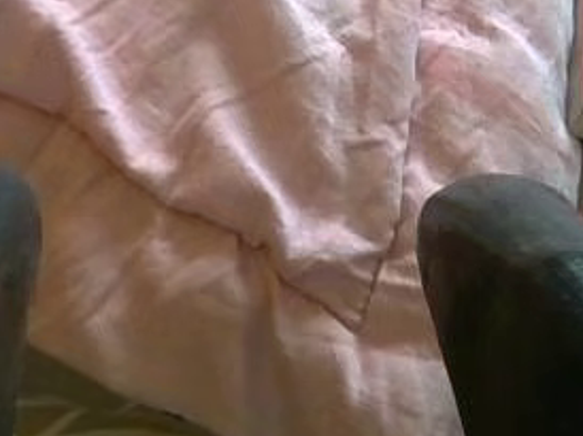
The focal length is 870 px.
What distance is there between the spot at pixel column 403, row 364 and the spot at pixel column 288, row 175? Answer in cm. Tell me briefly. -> Around 5.4 centimeters, point to point.
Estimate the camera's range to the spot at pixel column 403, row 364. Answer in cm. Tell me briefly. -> 21.8 centimeters or so.
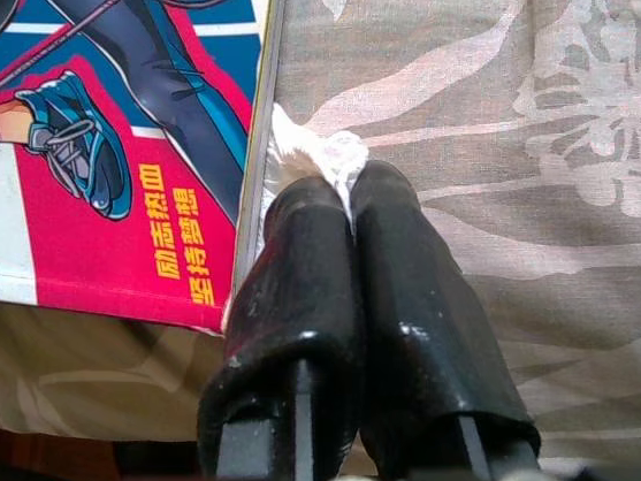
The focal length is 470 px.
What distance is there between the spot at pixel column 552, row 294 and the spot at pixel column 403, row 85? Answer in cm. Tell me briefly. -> Around 6.5 centimeters, point to point.
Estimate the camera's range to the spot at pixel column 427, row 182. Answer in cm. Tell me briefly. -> 11.5 centimeters or so.
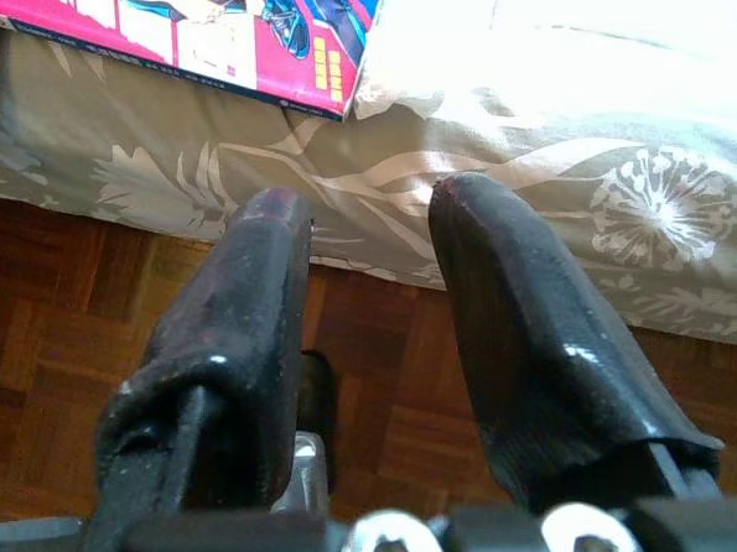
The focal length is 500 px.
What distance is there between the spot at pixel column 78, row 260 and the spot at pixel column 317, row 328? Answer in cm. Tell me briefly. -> Around 36.9 centimeters, point to point.
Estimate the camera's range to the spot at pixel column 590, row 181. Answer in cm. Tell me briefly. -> 31.9 centimeters or so.
